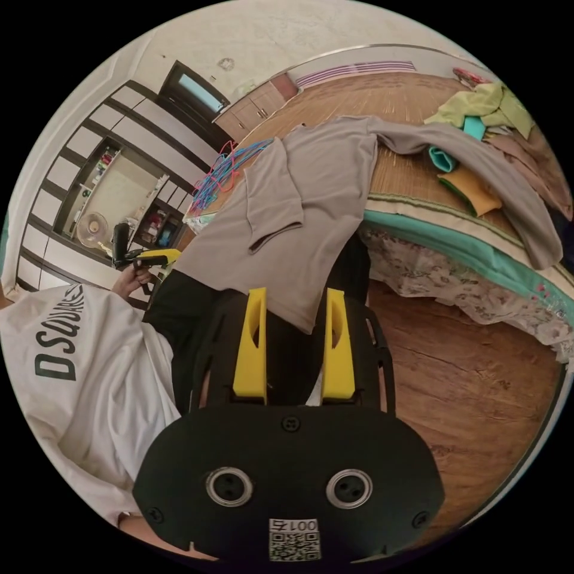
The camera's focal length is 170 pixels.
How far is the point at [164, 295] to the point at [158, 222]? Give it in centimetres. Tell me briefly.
roughly 307.6 cm

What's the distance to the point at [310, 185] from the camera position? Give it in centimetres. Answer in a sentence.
That's 29.6 cm.

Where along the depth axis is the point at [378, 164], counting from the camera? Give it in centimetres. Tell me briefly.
About 25.2 cm.

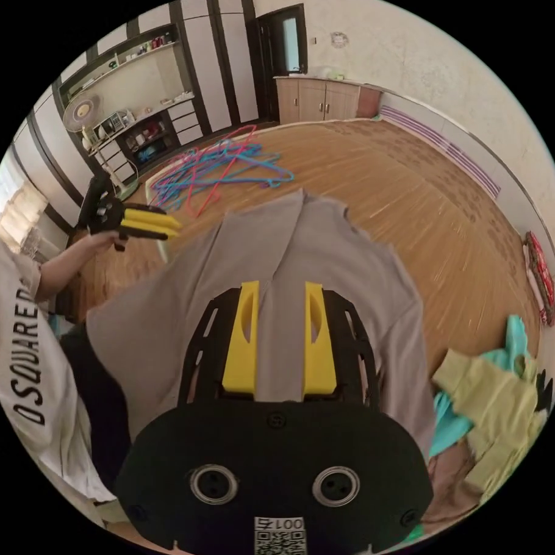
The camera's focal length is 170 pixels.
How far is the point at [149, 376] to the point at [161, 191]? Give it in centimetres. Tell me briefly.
roughly 61.7 cm

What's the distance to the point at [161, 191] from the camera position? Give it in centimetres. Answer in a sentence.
That's 51.5 cm.

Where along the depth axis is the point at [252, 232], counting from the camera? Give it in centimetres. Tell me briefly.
About 36.7 cm.

